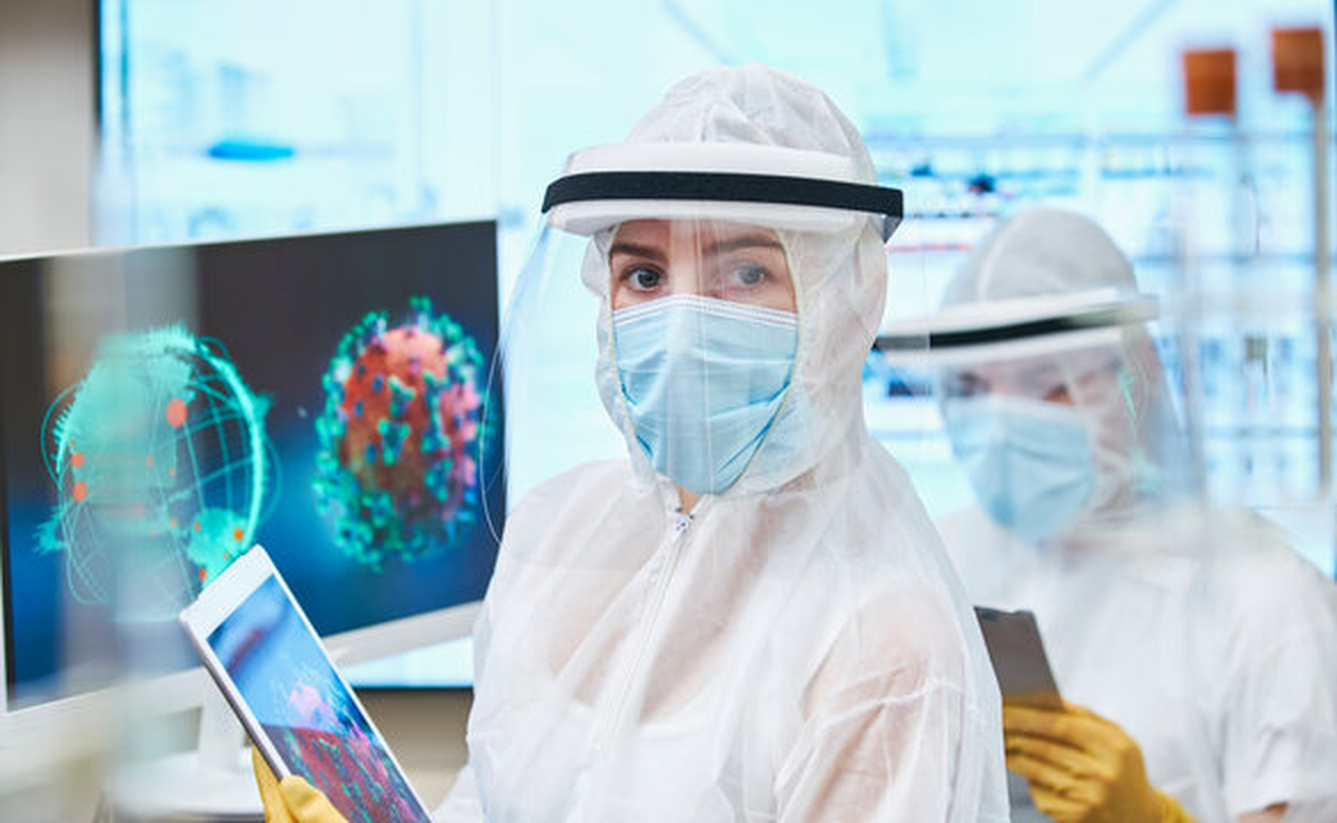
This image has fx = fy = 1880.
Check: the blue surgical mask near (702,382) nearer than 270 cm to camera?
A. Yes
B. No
A
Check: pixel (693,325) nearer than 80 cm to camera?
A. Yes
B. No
B
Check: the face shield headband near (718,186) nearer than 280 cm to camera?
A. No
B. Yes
B
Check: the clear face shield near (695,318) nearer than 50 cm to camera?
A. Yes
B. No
B
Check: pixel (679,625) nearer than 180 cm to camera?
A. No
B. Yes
B
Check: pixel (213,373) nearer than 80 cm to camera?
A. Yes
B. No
B
